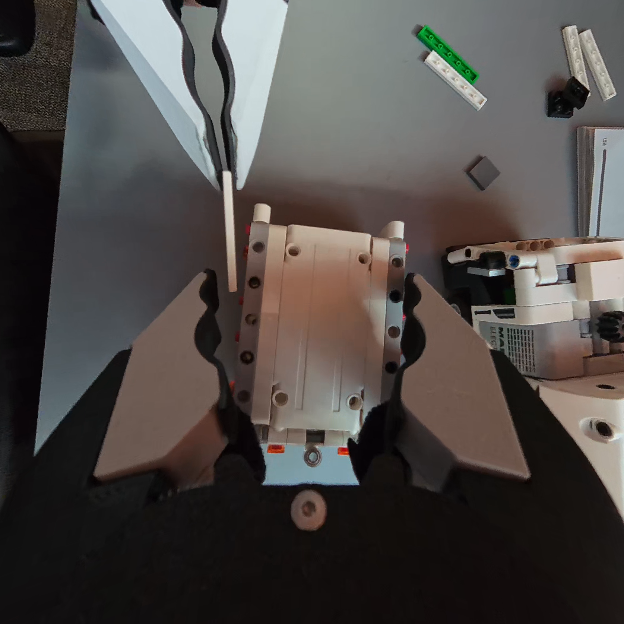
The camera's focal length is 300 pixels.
From the lens, pixel (207, 397) is about 7.4 centimeters away.
A string stretched from pixel (21, 268) to pixel (534, 13) would measure 38.5 centimeters.
The depth of pixel (188, 2) is 14.4 centimeters.
The distance between the lens and pixel (610, 182) is 19.9 centimeters.
Pixel (534, 13) is at a depth of 19.6 centimeters.
The picture puts pixel (260, 369) at a depth of 12.7 centimeters.
In camera coordinates, pixel (21, 268) has a depth of 20.0 centimeters.
